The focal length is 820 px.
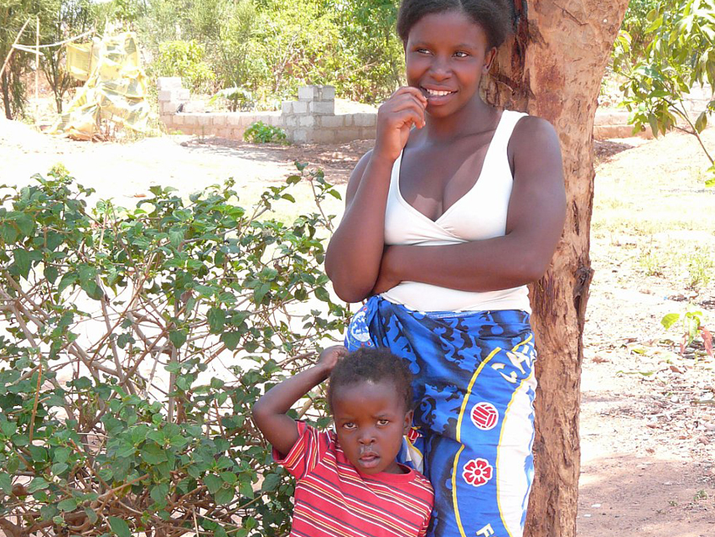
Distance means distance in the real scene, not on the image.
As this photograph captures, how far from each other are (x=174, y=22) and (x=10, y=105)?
9478 mm

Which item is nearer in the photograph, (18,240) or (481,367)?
(481,367)

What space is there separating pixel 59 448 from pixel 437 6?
1.35 meters

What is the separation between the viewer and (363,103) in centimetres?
1873

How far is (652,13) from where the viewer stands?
203 inches

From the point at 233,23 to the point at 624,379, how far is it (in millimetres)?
19724

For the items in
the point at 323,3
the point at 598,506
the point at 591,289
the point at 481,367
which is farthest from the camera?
the point at 323,3

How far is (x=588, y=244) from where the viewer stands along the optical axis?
7.49ft

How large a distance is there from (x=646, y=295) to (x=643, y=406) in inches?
91.6

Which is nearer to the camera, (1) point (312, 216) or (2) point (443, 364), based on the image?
(2) point (443, 364)

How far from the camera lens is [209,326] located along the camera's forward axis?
7.34 ft

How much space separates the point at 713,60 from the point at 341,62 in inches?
564

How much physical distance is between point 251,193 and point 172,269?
7.88m

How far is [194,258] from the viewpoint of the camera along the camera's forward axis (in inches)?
89.4

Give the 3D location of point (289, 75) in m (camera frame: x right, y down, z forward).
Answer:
(-1.63, -4.63, 19.68)

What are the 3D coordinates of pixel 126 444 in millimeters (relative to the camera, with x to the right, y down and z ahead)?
(-526, 401, 1877)

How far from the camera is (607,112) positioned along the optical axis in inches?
650

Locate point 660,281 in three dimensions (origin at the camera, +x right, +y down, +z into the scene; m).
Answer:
(2.55, 0.11, 6.89)

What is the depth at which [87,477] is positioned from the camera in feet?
7.38

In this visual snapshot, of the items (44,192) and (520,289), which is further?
(44,192)

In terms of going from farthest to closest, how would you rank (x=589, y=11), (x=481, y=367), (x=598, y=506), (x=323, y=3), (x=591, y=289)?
(x=323, y=3) → (x=591, y=289) → (x=598, y=506) → (x=589, y=11) → (x=481, y=367)

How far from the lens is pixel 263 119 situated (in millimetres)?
15807

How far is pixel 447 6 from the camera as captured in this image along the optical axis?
1.74m
